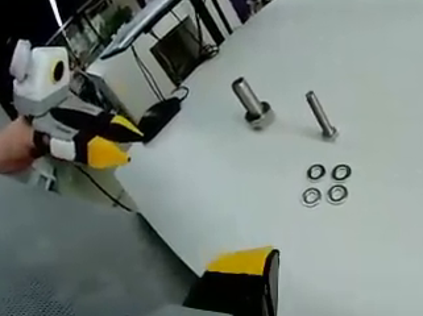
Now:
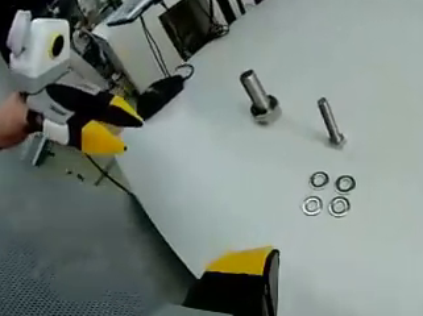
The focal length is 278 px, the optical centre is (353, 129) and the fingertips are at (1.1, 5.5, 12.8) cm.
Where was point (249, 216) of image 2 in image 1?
[249, 218]
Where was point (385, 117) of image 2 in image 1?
[374, 108]
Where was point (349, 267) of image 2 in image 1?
[351, 253]
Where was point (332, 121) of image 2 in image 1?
[323, 115]
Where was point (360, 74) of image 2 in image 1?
[346, 72]
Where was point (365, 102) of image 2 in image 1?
[354, 96]
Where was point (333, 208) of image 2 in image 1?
[331, 196]
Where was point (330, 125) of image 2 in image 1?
[321, 120]
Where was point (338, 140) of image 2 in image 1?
[330, 133]
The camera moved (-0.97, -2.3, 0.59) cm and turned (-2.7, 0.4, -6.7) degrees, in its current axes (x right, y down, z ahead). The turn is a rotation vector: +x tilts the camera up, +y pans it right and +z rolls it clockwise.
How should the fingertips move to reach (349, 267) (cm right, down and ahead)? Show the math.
In image 1: (351, 253)
Lens distortion: too large to triangulate
Estimated depth ≈ 20.1 cm
Right of the camera ≈ -0.3 cm
Down from the camera ≈ 10.9 cm
From the fingertips = (right, down, depth) - fingertips = (-0.3, 10.9, 20.1) - (1.1, 5.5, 12.8) = (-1.4, 5.4, 7.3) cm
Between the fingers? no
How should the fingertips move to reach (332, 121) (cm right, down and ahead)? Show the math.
In image 1: (323, 115)
Lens distortion: small
Without the rotation = (323, 115) rotated by (2.7, -0.4, 6.7) degrees = (324, 98)
Disparity in y = 98 - 121 = -23 px
Pixels from centre = 98 - 129 = -31 px
Depth = (focal length · move down - pixels from centre · move ahead) / disparity = (278 · (-2.3) - (-31) · 0.59) / (-23) = (-639.4 - (-18.29)) / (-23) = -621.11 / (-23) = 27.0 cm
Right of the camera = (x - centre x) · depth / focal length = (332 - 353) · 27.0 / 278 = -2.0 cm
Down from the camera = (y - centre y) · depth / focal length = (121 - 129) · 27.0 / 278 = -0.8 cm
From the fingertips = (right, down, depth) - fingertips = (-2.0, -0.8, 27.0) - (1.1, 5.5, 12.8) = (-3.1, -6.3, 14.2) cm
Between the fingers? no
